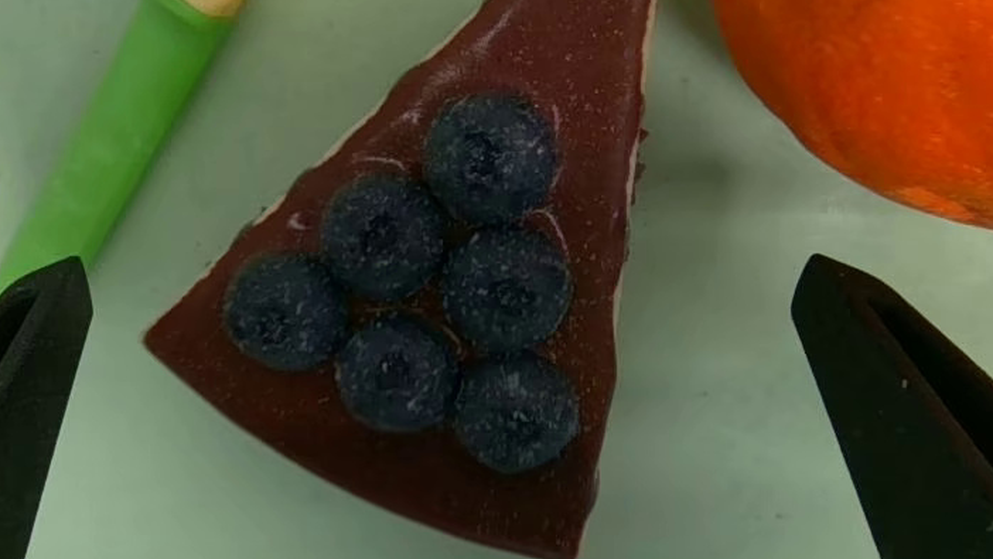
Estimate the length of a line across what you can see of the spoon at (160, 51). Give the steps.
Physical size: about 1.4 cm
Opposite edges: (124, 33), (204, 73)
Size in pixels = sqrt((204 - 124)^2 + (73 - 33)^2) = 89 px
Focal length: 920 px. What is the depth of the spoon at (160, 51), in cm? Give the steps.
Distance = focal length * physical size / size in pixels = 920 * 1.4 / 89 = 14.5 cm
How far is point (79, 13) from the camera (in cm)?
16.3
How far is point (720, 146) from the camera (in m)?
0.147
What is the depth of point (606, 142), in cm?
11.2
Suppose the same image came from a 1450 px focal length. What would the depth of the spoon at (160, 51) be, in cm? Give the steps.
Distance = focal length * physical size / size in pixels = 1450 * 1.4 / 89 = 22.8 cm
